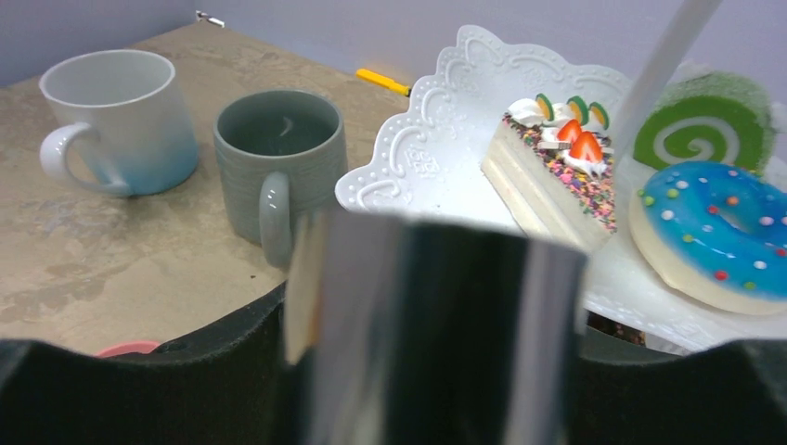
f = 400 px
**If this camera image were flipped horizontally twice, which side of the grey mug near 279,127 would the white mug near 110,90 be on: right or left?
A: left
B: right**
A

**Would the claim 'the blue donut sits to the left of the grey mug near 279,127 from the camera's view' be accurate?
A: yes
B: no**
B

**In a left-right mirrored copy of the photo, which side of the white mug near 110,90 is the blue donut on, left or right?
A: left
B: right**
A

